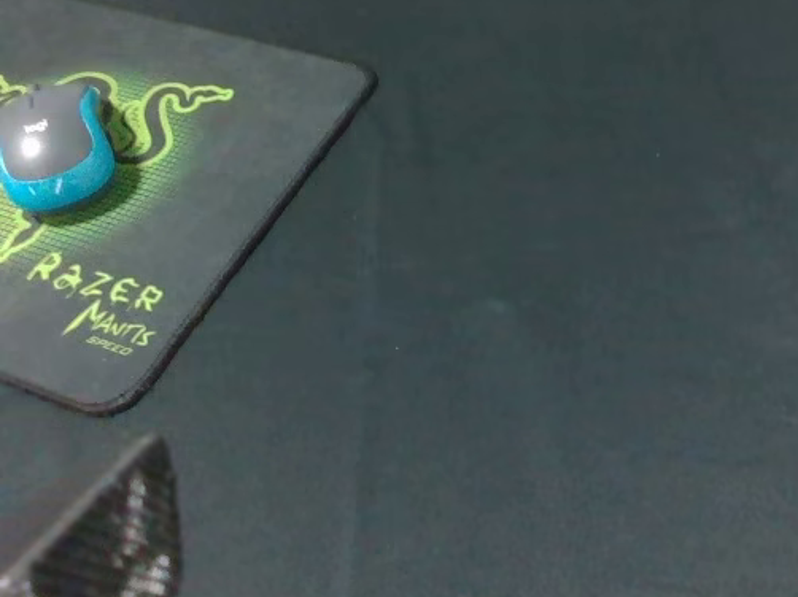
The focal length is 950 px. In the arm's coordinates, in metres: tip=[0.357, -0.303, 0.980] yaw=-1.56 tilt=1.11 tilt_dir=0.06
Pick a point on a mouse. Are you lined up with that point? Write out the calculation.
Mouse: at (58, 146)
Going straight down, the gripper lands: below the picture
Gap right in the picture ≈ -0.245 m
Gap up in the picture ≈ 0.302 m
Picture right, in the arm's axes = (cos(yaw), sin(yaw)) = (cos(-1.56), sin(-1.56)) = (0.011, -1.000)
Picture up, in the arm's axes = (-sin(yaw), cos(yaw)) = (1.000, 0.011)
Move = gap right · picture right + gap up · picture up = -0.245 · (0.011, -1.000) + 0.302 · (1.000, 0.011) = (0.299, 0.248) m
New position = tip + move = (0.357, -0.303) + (0.299, 0.248) = (0.656, -0.055) m
Distance to move = √(0.299² + 0.248²) = 0.388 m
Lined up (within 0.02 m)? 0.388 ≥ 0.02, so no
